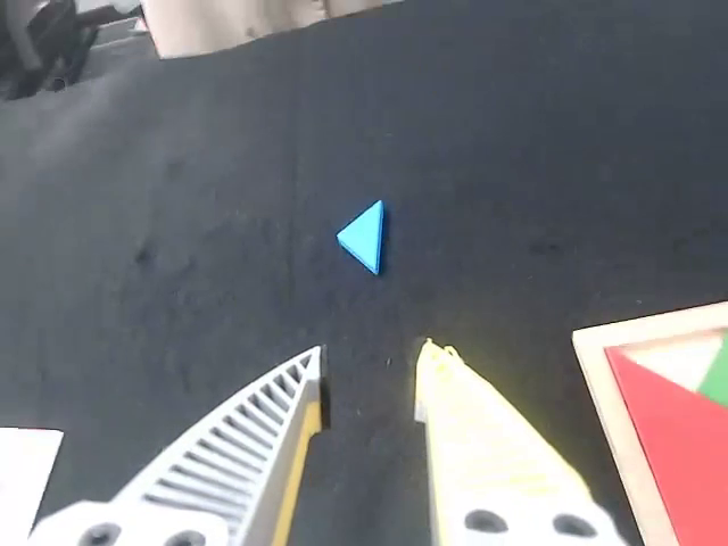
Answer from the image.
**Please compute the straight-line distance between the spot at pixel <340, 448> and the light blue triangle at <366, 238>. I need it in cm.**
11.3 centimeters

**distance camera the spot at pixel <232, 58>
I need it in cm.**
41.2 centimeters

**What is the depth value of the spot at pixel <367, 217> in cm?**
29.8 centimeters

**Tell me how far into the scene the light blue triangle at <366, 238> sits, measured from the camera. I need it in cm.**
29.1 centimeters

